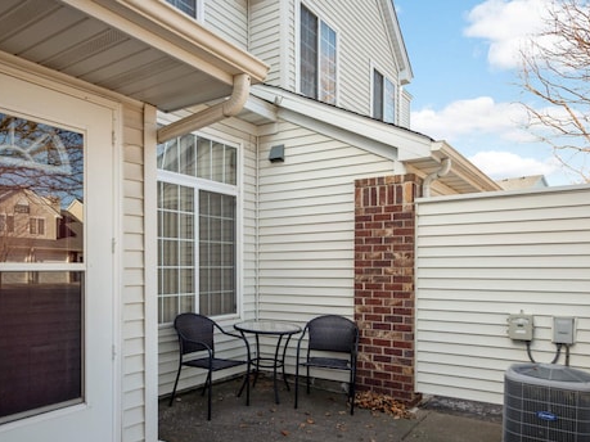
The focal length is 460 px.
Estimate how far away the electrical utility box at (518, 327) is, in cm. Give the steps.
Edge pixels: (521, 313), (521, 341)
True size ~ 24.0 cm
Size in the image = 341 - 313 = 28 px
Depth = focal length * true size / size in the image = 460 * 24.0 / 28 = 394.3 cm
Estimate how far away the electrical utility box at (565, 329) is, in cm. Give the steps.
Edge pixels: (564, 316), (564, 344)
True size ~ 22.6 cm
Size in the image = 344 - 316 = 28 px
Depth = focal length * true size / size in the image = 460 * 22.6 / 28 = 371.3 cm
